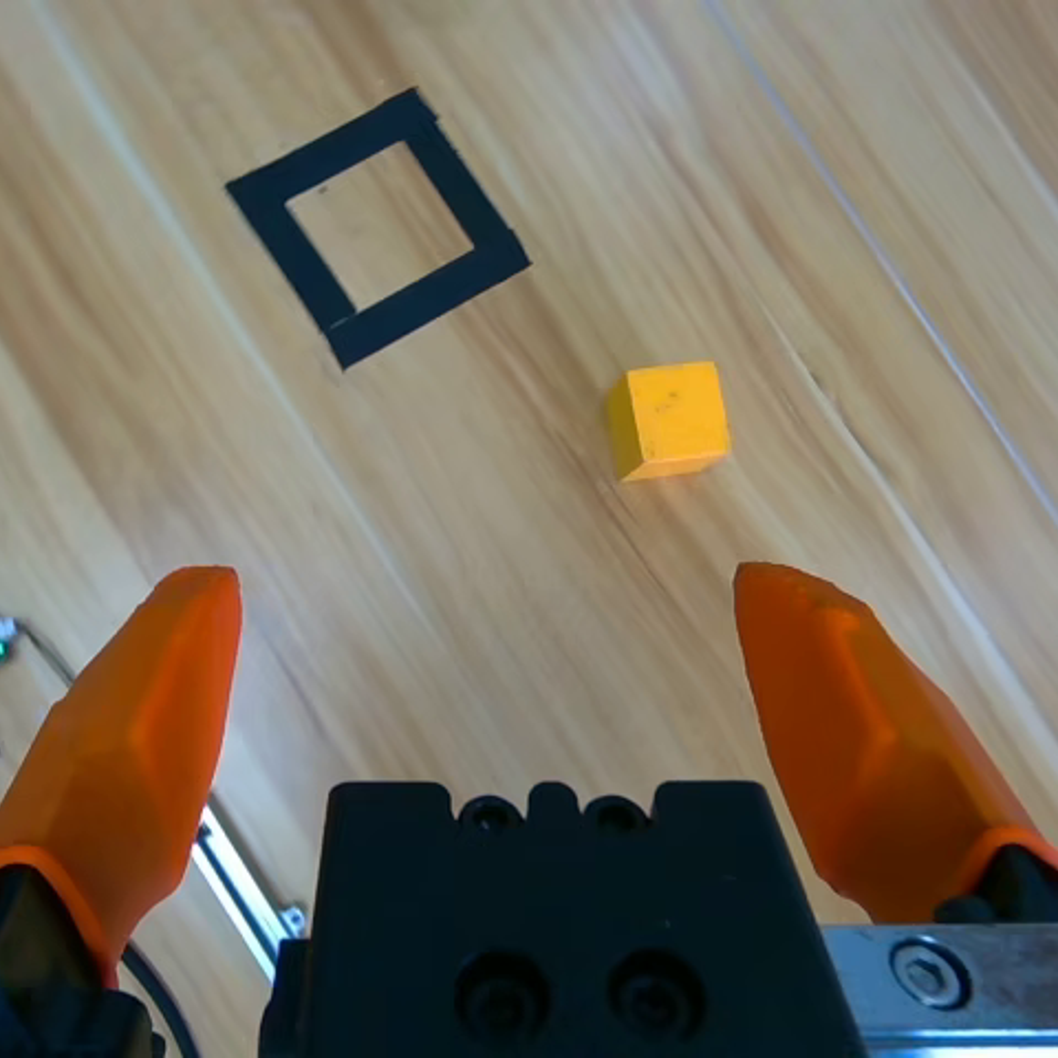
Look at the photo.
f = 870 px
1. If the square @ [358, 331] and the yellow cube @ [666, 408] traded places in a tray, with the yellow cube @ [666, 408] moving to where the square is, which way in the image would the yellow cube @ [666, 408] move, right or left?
left
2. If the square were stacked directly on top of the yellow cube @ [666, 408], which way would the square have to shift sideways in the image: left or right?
right
